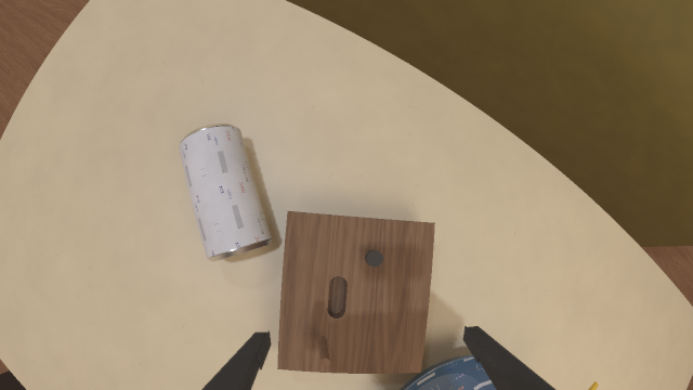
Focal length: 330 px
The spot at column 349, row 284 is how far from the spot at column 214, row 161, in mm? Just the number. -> 164
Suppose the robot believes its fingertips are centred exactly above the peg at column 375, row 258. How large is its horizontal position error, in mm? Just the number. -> 41
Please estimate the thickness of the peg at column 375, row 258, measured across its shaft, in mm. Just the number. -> 15
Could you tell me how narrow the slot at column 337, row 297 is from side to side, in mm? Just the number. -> 16
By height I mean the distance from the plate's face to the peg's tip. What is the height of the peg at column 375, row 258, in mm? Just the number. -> 12
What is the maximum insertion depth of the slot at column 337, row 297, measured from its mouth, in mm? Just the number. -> 21
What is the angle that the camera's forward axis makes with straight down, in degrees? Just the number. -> 9
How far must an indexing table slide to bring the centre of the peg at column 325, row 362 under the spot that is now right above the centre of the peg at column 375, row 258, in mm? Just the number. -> 90
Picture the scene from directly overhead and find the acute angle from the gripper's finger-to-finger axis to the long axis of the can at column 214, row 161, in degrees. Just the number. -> 72
